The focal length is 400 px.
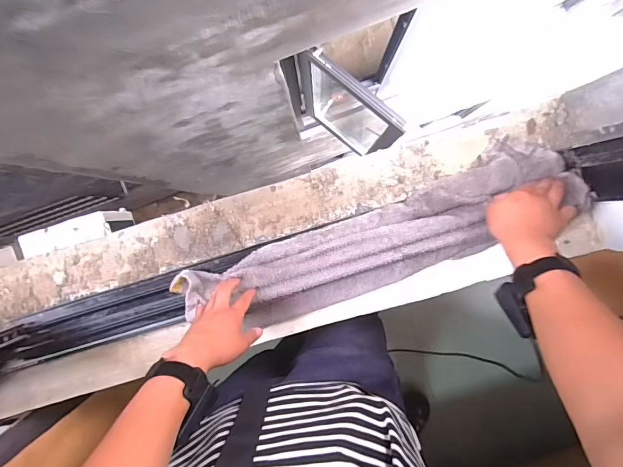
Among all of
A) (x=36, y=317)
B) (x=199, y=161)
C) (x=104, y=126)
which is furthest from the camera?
(x=199, y=161)

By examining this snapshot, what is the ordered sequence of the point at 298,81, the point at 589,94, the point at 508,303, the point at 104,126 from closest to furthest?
the point at 508,303, the point at 589,94, the point at 104,126, the point at 298,81

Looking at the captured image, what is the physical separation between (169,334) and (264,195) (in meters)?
0.289

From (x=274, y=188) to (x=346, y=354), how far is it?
0.923 feet

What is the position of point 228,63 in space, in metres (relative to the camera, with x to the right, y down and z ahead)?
(-0.277, -0.566, 1.344)

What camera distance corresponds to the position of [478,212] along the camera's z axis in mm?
599

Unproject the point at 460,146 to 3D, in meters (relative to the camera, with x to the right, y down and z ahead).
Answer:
(0.238, -0.140, 0.647)

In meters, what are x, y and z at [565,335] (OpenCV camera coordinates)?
(0.246, 0.099, 0.390)

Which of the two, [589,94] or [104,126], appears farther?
[104,126]

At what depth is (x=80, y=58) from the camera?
1038 mm

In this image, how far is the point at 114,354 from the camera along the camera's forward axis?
0.678 meters

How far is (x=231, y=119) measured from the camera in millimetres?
1957

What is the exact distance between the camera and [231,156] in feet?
8.617

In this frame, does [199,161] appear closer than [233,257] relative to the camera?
No

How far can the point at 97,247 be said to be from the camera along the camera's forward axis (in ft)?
2.199

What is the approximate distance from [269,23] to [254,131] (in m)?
1.097

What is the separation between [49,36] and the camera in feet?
3.002

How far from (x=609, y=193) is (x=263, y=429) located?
0.601 metres

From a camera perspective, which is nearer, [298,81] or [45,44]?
[45,44]

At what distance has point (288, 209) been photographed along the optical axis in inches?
26.14

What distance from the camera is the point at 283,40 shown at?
1.328m

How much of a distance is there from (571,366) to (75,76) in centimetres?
128.0

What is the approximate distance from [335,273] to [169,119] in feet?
4.389
